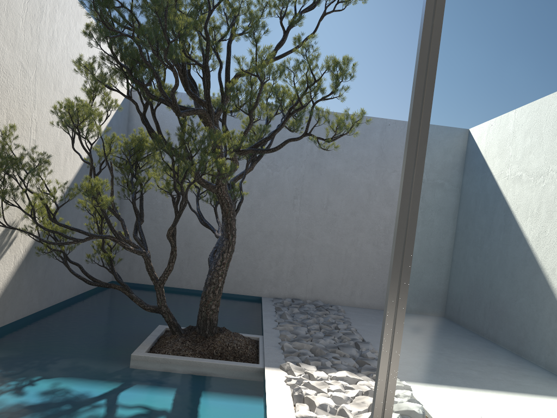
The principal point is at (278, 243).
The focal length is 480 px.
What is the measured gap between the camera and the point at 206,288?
389 cm

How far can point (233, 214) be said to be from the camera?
4.03 m

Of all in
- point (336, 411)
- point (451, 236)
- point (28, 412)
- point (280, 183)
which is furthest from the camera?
point (280, 183)

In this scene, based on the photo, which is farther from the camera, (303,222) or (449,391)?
(303,222)

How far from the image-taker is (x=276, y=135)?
22.5 feet

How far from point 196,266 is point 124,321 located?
2230 mm

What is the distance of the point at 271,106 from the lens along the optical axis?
4255mm

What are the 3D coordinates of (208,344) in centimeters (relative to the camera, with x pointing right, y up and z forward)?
(-56, -80, 386)

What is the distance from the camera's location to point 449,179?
1062mm

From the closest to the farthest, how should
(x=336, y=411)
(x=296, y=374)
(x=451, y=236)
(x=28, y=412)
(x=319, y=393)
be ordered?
(x=451, y=236) → (x=28, y=412) → (x=336, y=411) → (x=319, y=393) → (x=296, y=374)

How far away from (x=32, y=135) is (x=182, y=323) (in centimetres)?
223

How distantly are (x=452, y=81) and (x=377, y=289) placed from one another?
6148 mm

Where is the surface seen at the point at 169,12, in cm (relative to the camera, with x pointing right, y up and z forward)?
(-61, 129, 269)

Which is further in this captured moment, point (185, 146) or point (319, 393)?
point (185, 146)

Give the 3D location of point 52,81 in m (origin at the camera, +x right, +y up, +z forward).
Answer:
(-2.02, 1.45, 4.31)

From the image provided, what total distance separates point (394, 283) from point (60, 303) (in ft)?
15.7

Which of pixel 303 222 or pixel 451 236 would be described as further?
pixel 303 222

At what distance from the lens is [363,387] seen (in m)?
3.37

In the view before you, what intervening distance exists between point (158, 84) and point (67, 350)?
2085 millimetres

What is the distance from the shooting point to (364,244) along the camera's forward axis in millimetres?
6980

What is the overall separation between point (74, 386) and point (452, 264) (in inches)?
104

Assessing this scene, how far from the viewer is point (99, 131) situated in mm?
3547

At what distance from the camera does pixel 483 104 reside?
1057 millimetres
